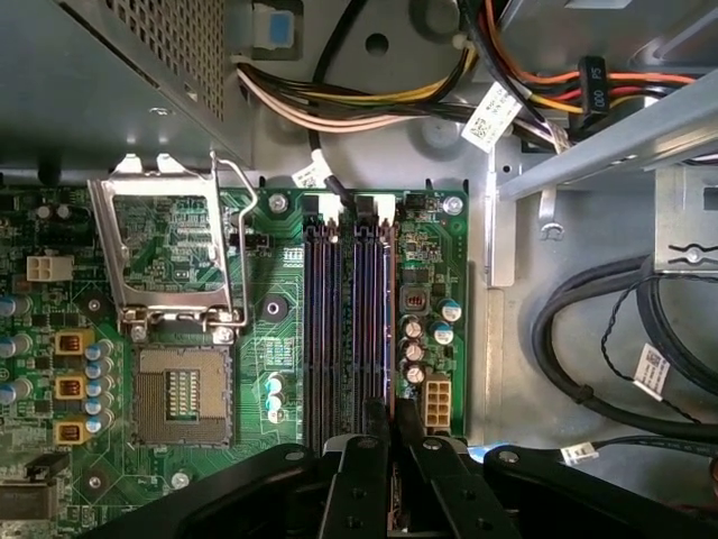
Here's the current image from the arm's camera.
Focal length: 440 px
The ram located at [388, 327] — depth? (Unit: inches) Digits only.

6.8

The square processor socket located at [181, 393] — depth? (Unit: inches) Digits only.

7.2

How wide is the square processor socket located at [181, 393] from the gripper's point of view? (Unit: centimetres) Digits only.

3.9

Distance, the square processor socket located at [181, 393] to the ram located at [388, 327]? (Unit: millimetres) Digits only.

91

